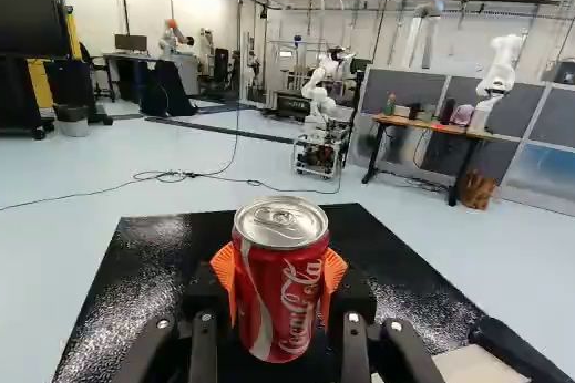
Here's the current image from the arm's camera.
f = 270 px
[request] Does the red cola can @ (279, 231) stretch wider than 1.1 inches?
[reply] Yep
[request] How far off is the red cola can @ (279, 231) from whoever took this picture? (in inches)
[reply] 5.8
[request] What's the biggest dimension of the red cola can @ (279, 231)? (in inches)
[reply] 4.5
